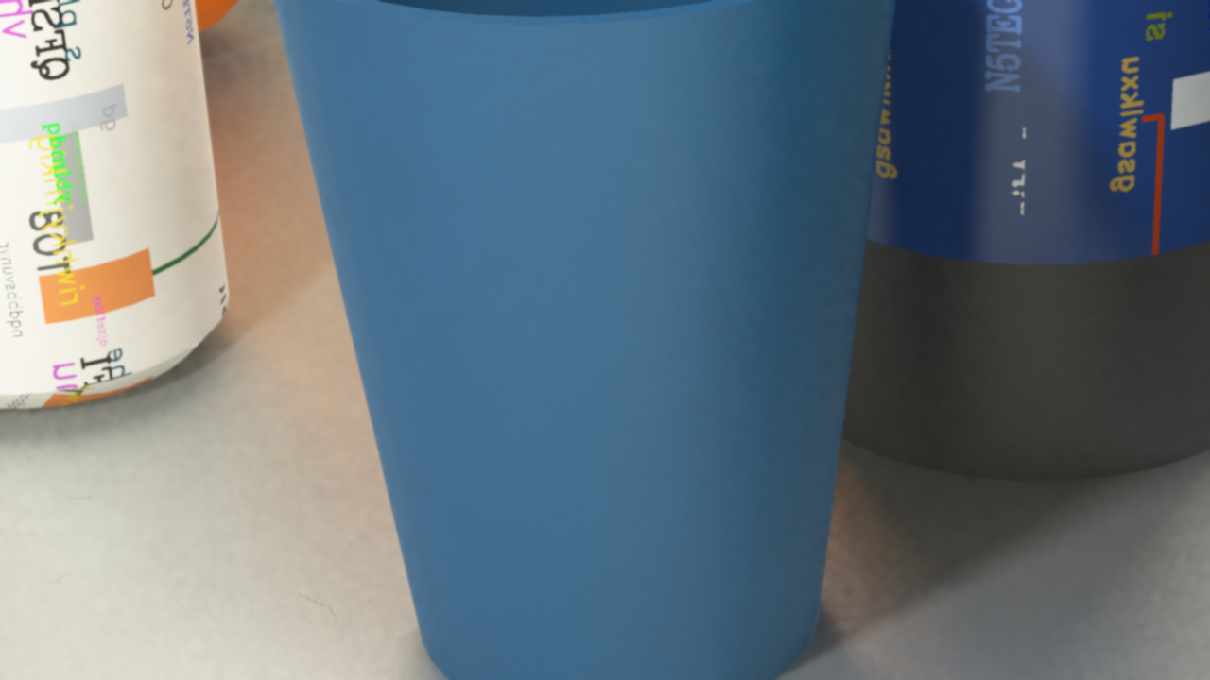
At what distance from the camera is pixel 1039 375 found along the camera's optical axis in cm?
45.3

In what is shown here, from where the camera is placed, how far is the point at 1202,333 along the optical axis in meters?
0.46

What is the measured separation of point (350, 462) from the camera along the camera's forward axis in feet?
1.57

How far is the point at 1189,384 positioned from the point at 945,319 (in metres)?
0.04

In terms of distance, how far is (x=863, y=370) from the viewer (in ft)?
1.54

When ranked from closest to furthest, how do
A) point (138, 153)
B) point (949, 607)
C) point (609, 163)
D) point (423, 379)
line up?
1. point (609, 163)
2. point (423, 379)
3. point (949, 607)
4. point (138, 153)

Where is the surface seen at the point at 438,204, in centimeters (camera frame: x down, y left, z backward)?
(-1.8, 2.2, -36.1)

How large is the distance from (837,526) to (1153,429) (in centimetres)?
5.7

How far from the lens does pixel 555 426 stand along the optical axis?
37.5cm

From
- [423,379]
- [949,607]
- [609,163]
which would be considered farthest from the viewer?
[949,607]

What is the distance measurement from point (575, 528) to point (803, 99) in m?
0.07

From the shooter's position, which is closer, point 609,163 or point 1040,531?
point 609,163

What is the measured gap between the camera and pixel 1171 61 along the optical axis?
1.417 ft

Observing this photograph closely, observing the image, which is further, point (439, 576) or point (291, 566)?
point (291, 566)

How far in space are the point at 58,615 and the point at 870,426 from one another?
14.0 cm

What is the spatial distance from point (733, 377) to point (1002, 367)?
9.2 centimetres

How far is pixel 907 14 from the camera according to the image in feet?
1.42

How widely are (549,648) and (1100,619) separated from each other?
0.288ft

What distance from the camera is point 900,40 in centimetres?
43.7

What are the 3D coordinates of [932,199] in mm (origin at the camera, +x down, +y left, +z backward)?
(-23, -53, -445)

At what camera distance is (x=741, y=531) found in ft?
1.28

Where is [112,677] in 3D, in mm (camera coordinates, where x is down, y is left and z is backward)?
(52, 75, -421)
